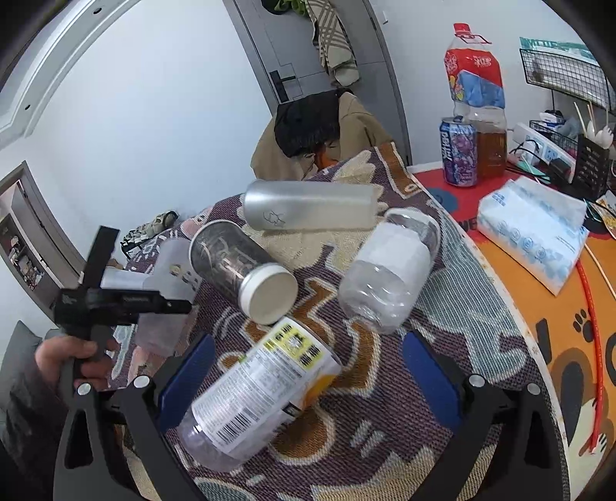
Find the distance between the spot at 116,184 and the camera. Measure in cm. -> roughly 147.7 centimeters
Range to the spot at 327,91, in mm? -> roughly 697 millimeters
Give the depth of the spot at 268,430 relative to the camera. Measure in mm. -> roughly 130 millimeters
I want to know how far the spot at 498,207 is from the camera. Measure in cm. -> roughly 20.0 centimeters
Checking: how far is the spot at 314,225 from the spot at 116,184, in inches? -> roughly 84.1 inches
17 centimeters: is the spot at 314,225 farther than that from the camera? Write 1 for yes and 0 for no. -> 1
